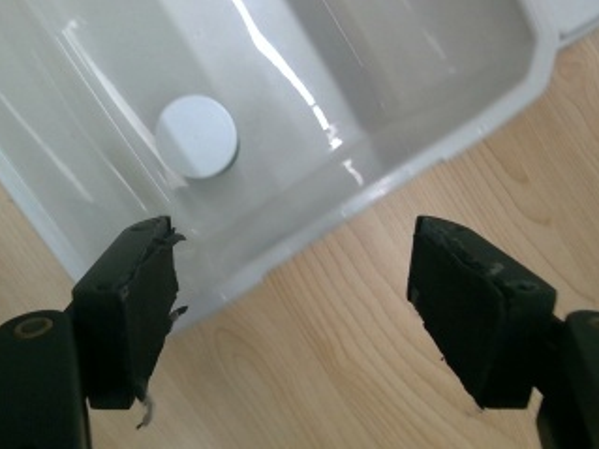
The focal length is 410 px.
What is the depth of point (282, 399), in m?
0.280
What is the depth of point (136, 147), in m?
0.255
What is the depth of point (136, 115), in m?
0.252
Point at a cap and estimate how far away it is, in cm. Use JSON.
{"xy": [196, 139], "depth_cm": 20.2}
